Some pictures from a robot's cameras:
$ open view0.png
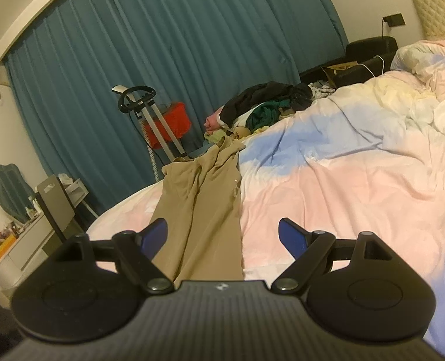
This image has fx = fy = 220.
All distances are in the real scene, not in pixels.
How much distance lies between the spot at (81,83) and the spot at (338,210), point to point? My estimate is 2.01 m.
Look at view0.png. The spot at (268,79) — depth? About 1.58 m from the camera.
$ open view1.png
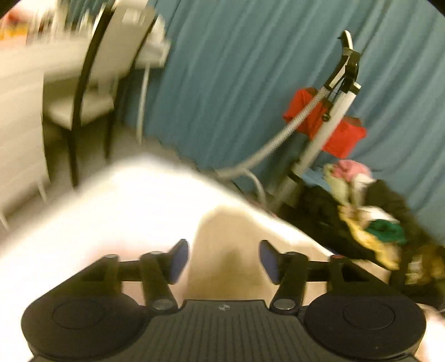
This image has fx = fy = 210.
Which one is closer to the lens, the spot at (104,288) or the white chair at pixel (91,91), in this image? It's the spot at (104,288).
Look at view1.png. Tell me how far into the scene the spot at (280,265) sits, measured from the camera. 0.10 m from the camera.
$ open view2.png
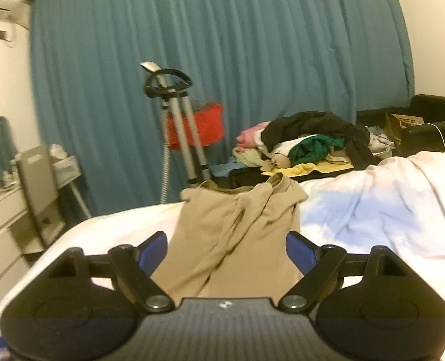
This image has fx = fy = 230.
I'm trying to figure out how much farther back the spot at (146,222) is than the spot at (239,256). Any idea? It's 0.16 m farther away.
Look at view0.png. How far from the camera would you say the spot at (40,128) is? Around 1.55 m.
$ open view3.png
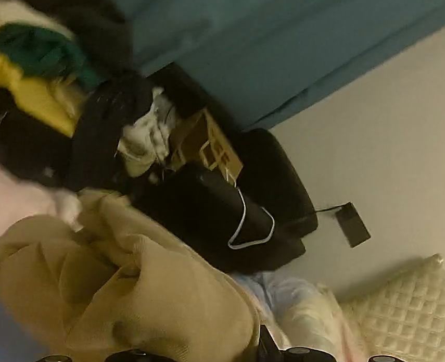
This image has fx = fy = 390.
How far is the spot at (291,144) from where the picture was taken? Maybe 1.81 m.
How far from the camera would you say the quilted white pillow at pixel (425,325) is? That's 1.03 m.
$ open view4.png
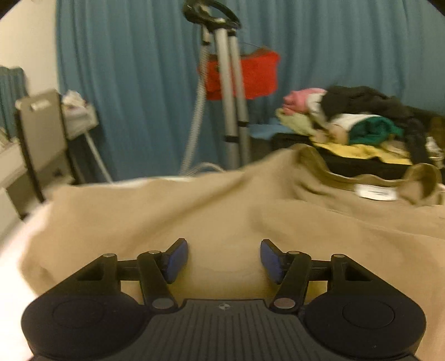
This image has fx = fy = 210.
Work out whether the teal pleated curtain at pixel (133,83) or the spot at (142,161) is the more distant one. The spot at (142,161) is deeper.
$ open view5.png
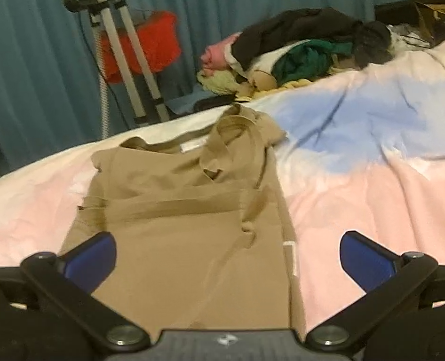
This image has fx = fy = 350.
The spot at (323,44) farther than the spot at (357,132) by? Depth difference is 0.68 m.
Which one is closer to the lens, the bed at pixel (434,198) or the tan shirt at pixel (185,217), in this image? Looks like the bed.
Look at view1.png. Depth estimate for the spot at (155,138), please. About 1.46 m from the camera.
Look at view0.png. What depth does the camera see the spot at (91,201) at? I'd estimate 1.86 m.
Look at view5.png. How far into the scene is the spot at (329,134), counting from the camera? The camera is 0.46 m from the spot at (329,134).
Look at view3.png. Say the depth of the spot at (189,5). Its depth is about 1.28 m.
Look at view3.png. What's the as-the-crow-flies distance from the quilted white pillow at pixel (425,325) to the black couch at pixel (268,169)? They're about 0.89 m apart.
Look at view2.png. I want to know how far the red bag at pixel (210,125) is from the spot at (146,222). That's roughly 0.76 m.
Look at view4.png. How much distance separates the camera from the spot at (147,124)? Roughly 1.21 m.
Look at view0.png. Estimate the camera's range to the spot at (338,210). Roughly 0.30 m from the viewpoint.
